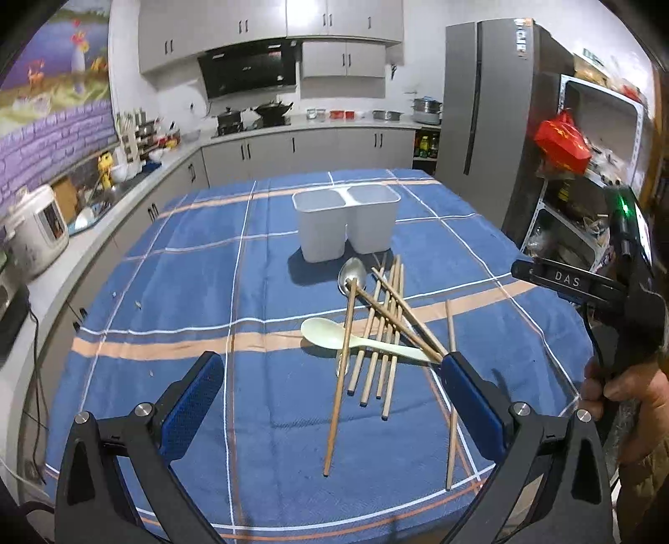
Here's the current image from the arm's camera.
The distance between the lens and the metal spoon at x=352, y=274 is 0.348 metres.
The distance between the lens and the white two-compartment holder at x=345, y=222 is 0.358 metres.
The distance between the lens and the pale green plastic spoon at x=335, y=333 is 0.282 metres.
